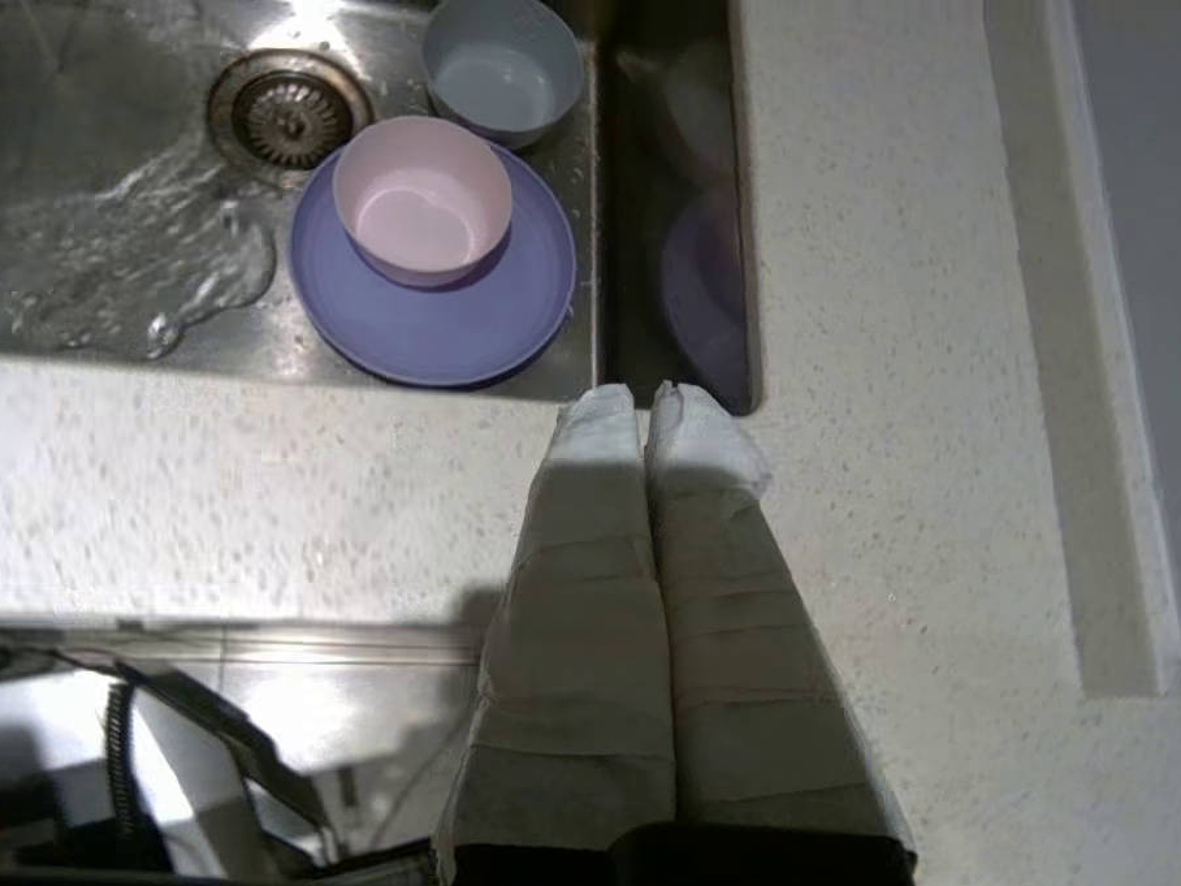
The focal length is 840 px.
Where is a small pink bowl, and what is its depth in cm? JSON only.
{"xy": [423, 216], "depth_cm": 59.9}
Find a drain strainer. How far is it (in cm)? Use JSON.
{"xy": [289, 109], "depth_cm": 62.0}
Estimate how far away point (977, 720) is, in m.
0.366
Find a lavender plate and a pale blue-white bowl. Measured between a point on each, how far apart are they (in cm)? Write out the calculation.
Lavender plate: pixel (448, 319), depth ≈ 58.4 cm
Pale blue-white bowl: pixel (501, 65), depth ≈ 65.4 cm
Difference across the image ≈ 21.5 cm
Depth difference = 65.4 − 58.4 = 7.0 cm
Distance = √(difference across the image² + depth difference²) = √(21.5² + 7.0²) = 22.6 cm
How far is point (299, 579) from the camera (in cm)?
32.2
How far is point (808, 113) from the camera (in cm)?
44.3
